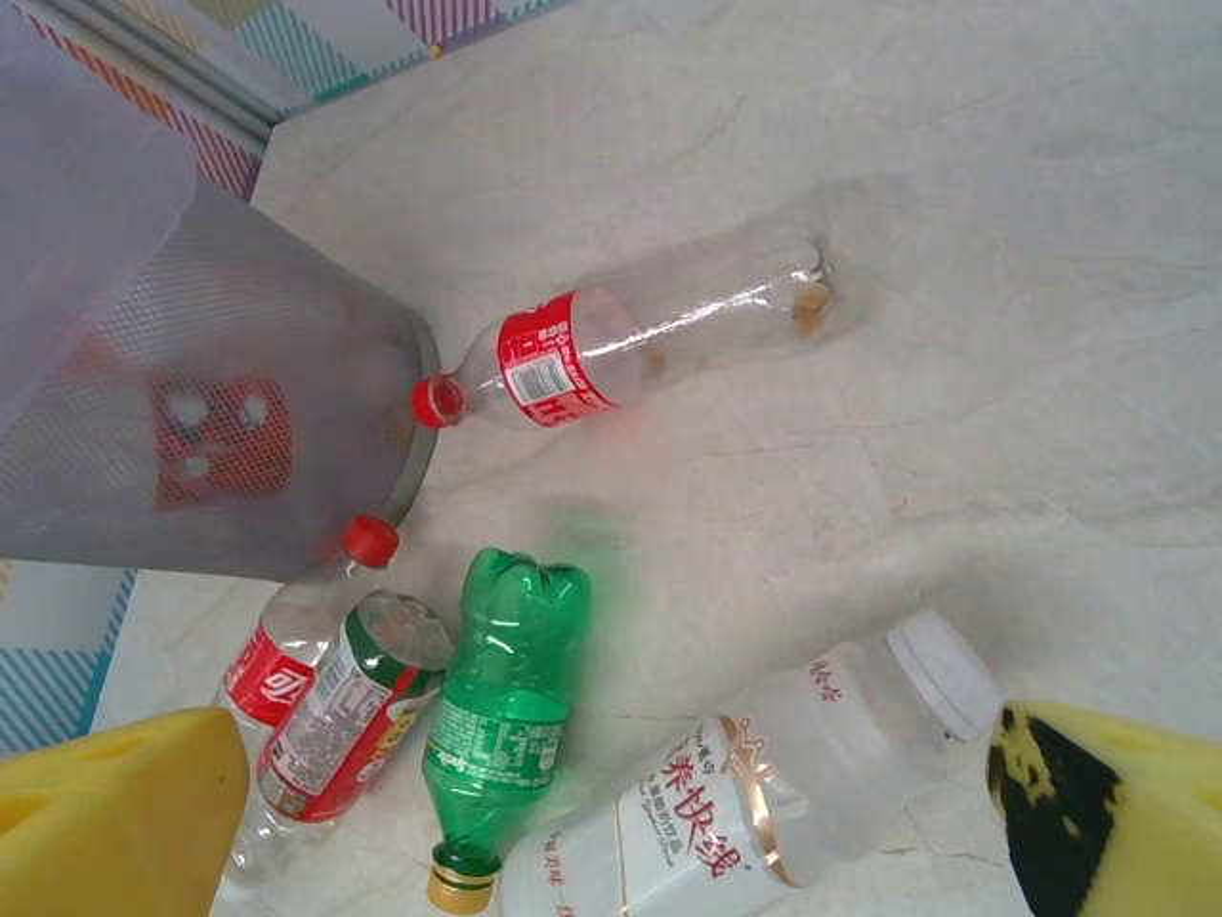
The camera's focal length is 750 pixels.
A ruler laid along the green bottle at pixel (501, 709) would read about 5.6in.
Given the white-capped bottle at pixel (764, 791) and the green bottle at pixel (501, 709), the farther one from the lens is the green bottle.
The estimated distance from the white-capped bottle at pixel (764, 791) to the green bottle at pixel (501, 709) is 5.1in.
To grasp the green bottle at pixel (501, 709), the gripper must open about 2.2in.
